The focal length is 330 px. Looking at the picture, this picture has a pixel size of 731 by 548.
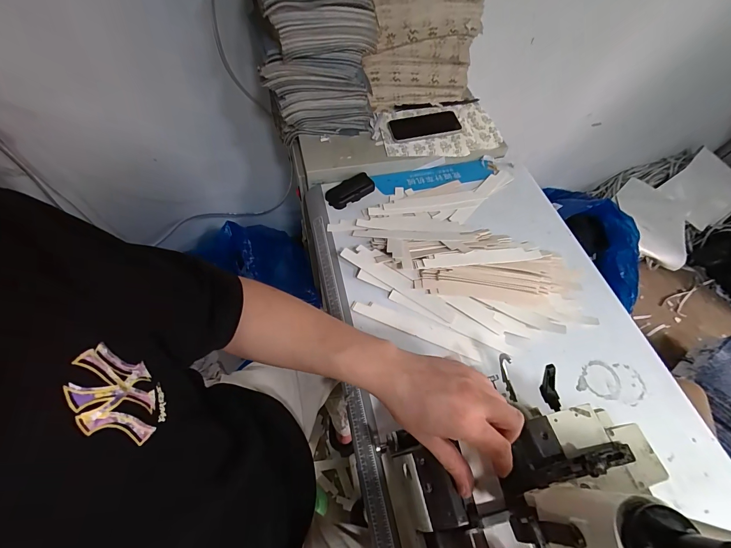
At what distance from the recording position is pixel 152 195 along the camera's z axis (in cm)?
115.0

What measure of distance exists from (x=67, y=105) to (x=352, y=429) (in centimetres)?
119.7

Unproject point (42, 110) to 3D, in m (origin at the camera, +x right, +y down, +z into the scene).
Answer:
(-0.932, -0.471, 0.943)

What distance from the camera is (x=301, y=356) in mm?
348

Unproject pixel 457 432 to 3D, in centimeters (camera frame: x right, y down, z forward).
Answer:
(8.5, 14.6, 30.1)

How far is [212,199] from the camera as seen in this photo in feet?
3.915

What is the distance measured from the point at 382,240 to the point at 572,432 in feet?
1.365

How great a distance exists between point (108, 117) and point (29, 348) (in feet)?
3.402

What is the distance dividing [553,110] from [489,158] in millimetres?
730

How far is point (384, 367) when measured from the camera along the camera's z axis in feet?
1.111

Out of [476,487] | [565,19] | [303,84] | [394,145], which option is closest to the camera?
[476,487]

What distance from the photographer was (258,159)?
108.4 centimetres

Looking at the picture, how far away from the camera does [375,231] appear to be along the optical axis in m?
0.653

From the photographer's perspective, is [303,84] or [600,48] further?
[600,48]

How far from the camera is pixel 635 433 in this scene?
13.93 inches

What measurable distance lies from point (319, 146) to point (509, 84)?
81.8 centimetres

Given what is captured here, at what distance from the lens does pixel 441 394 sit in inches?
12.26

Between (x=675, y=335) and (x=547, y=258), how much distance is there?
1210 mm

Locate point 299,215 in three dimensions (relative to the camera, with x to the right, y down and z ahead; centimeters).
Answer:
(-25.8, -23.1, 128.1)

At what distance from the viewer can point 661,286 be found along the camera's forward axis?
142.1cm

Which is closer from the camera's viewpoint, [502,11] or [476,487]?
[476,487]

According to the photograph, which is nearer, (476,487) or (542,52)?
(476,487)

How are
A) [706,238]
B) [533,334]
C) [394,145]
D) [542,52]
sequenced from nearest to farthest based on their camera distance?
[533,334], [394,145], [542,52], [706,238]
